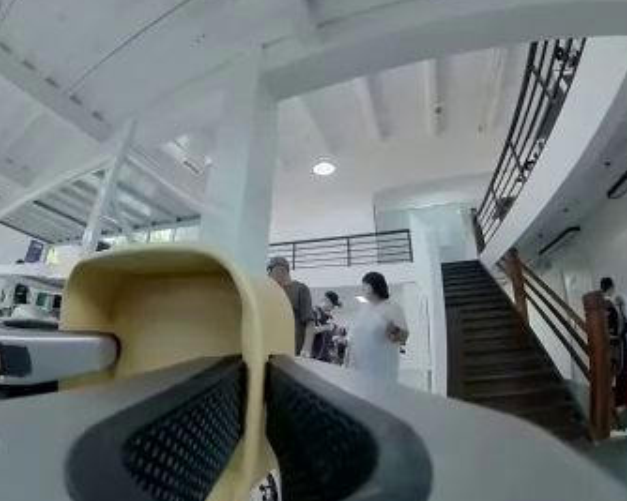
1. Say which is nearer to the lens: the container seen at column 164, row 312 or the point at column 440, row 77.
The container seen at column 164, row 312
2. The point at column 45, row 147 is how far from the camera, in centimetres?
197.9cm
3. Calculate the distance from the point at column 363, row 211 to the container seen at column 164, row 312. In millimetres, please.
6803mm
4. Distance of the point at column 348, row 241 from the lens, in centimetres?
659.9cm
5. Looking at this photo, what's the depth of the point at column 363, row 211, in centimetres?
677.1cm
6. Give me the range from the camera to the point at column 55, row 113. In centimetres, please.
143.1cm
